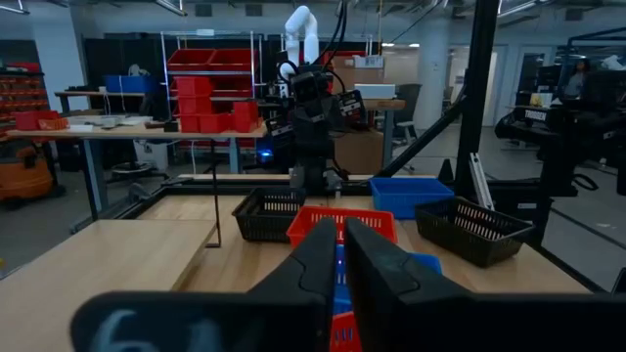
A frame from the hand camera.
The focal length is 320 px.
the spot at pixel (113, 40) vs the spot at pixel (449, 175), which is further away My answer is the spot at pixel (113, 40).
the spot at pixel (263, 135) vs the spot at pixel (95, 69), which is further away My answer is the spot at pixel (95, 69).
the spot at pixel (160, 136) vs the spot at pixel (74, 278), which is further away My answer is the spot at pixel (160, 136).
What is the depth value of the spot at pixel (249, 117), in feet? Around 7.9ft.
What is the direct line distance between the spot at pixel (113, 40) and the spot at pixel (160, 136), in feet? ~10.4ft
Can you measure the spot at pixel (263, 135) to the spot at pixel (449, 175), in feet? My estimate is 5.4ft.
